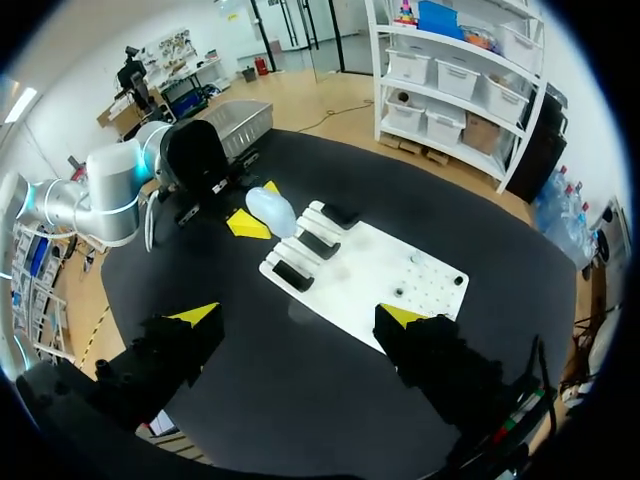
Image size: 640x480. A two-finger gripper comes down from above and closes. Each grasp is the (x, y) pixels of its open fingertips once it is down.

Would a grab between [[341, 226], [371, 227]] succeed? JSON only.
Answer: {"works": false, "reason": "finger_hits_object"}

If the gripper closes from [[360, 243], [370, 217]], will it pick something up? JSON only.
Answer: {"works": false, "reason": "slips"}

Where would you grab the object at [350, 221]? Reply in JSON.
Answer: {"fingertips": [[331, 239], [344, 203]]}

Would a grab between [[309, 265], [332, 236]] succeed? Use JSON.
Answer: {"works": true}

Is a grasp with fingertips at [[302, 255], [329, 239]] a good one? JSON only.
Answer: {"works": true}

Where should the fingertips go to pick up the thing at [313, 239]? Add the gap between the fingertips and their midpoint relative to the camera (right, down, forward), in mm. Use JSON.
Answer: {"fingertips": [[312, 260], [326, 238]], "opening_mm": 42, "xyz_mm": [19, 24, 314]}

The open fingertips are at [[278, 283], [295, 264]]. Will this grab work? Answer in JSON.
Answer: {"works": true}

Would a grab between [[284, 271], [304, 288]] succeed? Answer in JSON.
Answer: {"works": false, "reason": "too_narrow"}

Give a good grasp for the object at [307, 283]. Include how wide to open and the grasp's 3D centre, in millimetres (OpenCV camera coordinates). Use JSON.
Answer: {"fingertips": [[286, 292], [303, 268]], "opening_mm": 42, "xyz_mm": [-17, 67, 297]}

